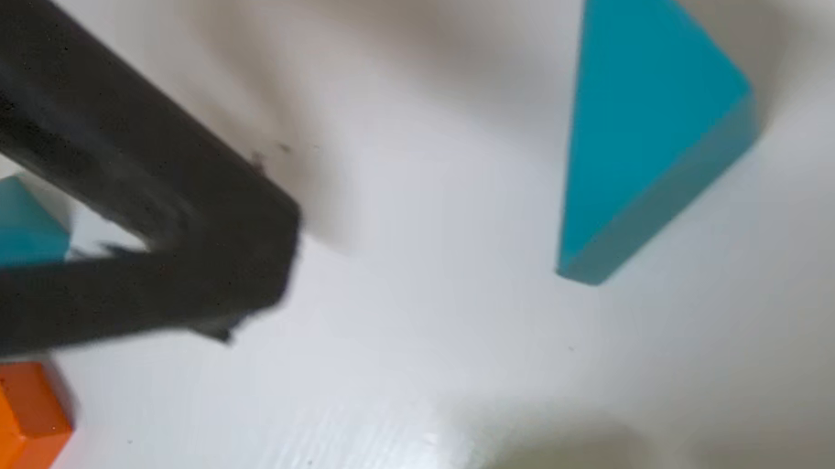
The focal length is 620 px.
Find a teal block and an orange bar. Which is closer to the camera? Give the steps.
Teal block: pixel (663, 97), depth ≈ 10.0 cm
Orange bar: pixel (10, 428), depth ≈ 17.5 cm
Comparison: 10.0 < 17.5
Closer to the camera: teal block
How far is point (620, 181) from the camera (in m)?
0.10
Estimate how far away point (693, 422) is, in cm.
11.9
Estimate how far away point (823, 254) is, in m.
0.11
